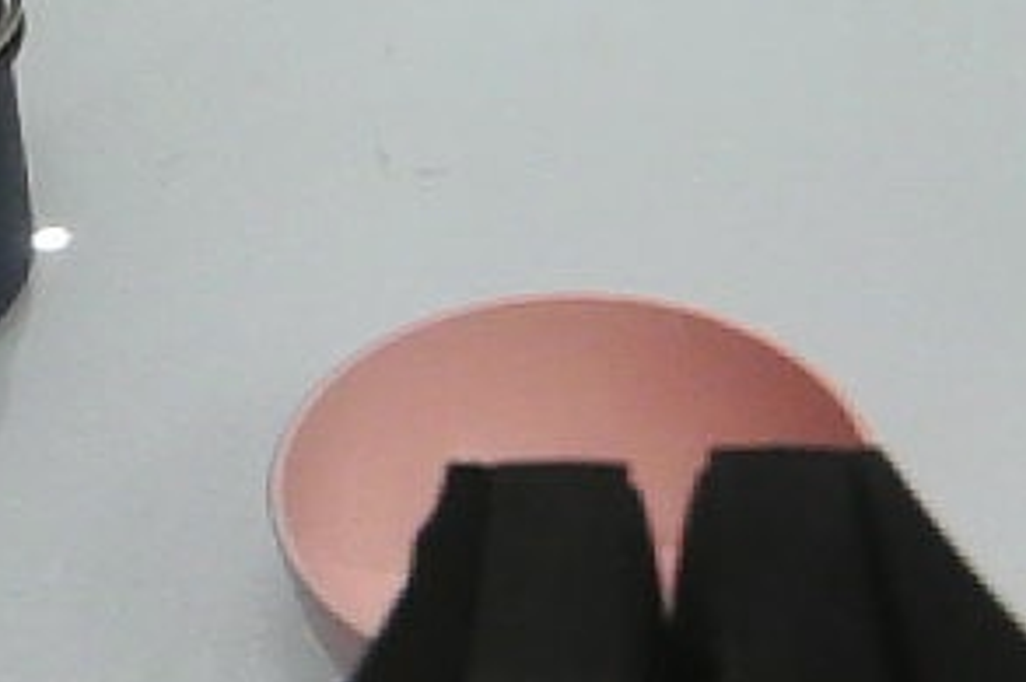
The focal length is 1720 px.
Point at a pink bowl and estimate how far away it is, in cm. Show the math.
Location: (537, 435)
Edges: (275, 518), (830, 385)
Apparent size = √((830 - 275)² + (518 - 385)²) = 571 px
Actual size ≈ 13.8 cm
Depth = focal length × actual size / apparent size = 1720 × 13.8 / 571 = 41.6 cm
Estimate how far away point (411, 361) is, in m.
0.426
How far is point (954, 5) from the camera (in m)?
0.781
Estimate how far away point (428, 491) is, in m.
0.423
